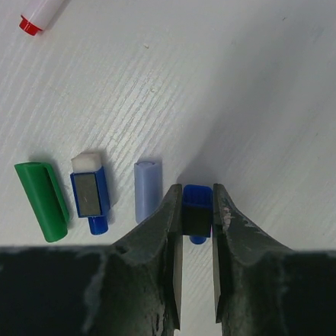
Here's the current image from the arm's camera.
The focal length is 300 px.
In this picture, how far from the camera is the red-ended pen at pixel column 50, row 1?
I'd estimate 125 millimeters.

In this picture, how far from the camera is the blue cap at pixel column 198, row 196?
I'd estimate 135 millimeters.

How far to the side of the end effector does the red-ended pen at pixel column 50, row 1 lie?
For the red-ended pen at pixel column 50, row 1: 62 millimeters left.

